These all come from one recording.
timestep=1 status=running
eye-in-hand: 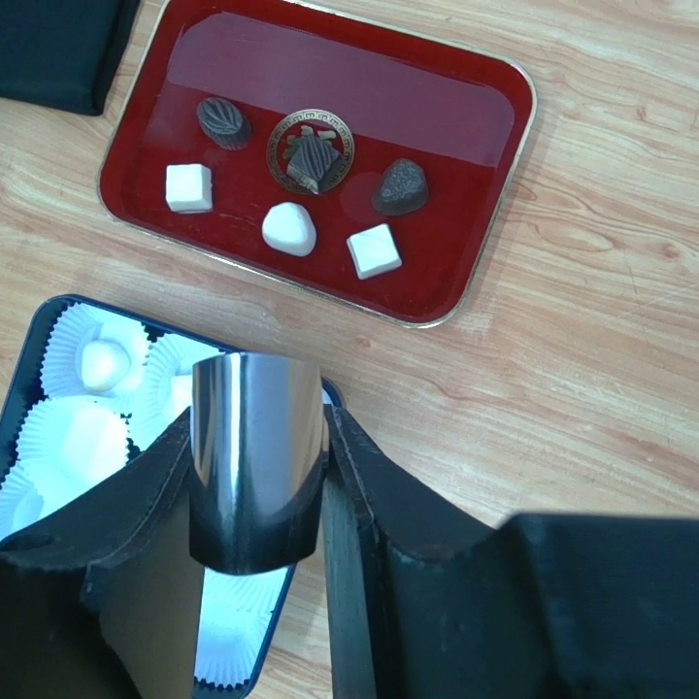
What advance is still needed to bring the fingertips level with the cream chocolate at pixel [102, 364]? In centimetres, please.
The remaining forward travel before the fingers are even with the cream chocolate at pixel [102, 364] is 15.7cm.
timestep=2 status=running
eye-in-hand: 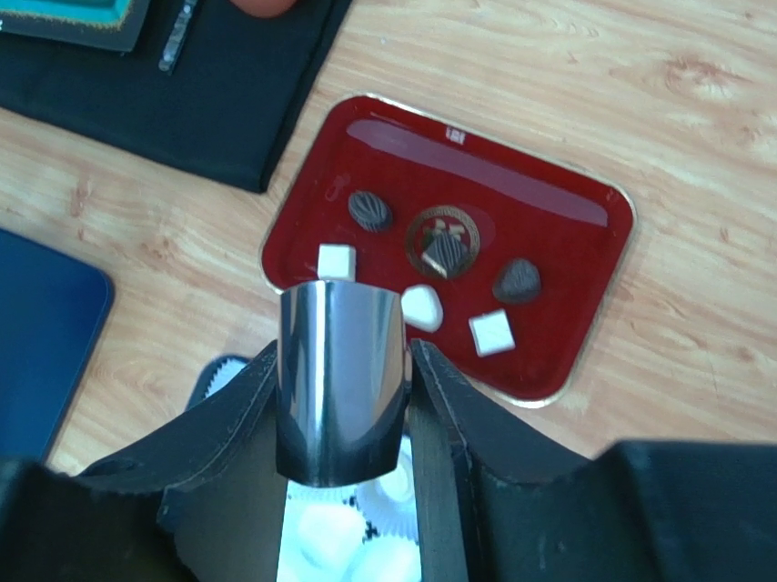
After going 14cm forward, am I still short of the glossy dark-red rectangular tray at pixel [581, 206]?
Yes.
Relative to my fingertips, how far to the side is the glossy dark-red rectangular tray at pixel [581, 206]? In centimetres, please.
Centering the tool tip on the glossy dark-red rectangular tray at pixel [581, 206] calls for a sideways translation of 16.8cm to the right.
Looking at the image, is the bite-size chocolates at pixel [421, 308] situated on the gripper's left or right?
In the photo, the bite-size chocolates at pixel [421, 308] are found to the right of the gripper.
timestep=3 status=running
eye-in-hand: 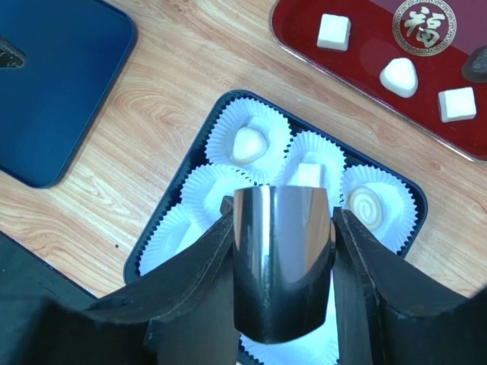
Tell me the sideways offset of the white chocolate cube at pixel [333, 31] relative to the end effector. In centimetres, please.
The off-center distance of the white chocolate cube at pixel [333, 31] from the gripper centerline is 4.0cm to the right.
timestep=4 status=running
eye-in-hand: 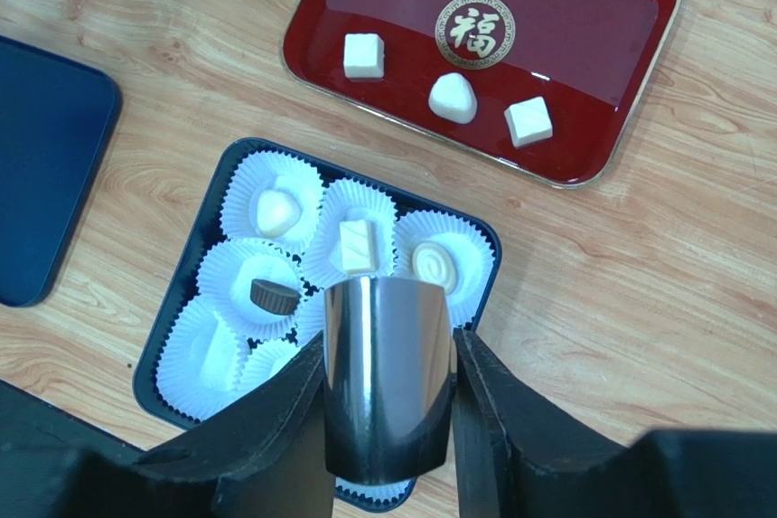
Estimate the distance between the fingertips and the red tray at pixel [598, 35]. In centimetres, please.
Distance from the claw tips to the red tray at pixel [598, 35] is estimated at 33.7cm.
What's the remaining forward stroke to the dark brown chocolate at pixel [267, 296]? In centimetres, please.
The fingertips would come level with the dark brown chocolate at pixel [267, 296] after a forward move of 15.3cm.
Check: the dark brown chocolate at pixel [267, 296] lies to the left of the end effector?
Yes.
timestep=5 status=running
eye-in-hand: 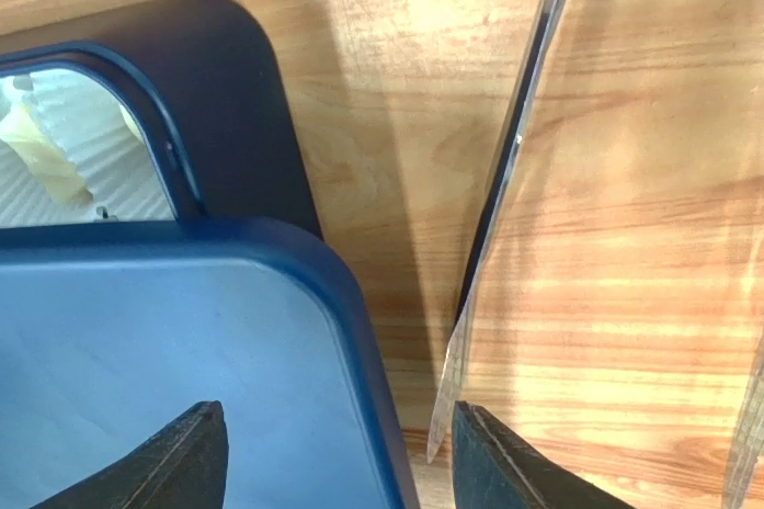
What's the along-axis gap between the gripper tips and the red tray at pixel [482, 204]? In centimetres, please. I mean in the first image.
Counting only the direction the gripper points, the red tray at pixel [482, 204] is ahead of the jaw tips by 22.0cm.
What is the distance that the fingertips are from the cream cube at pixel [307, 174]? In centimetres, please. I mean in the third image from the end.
The gap from the gripper tips to the cream cube at pixel [307, 174] is around 22.6cm.
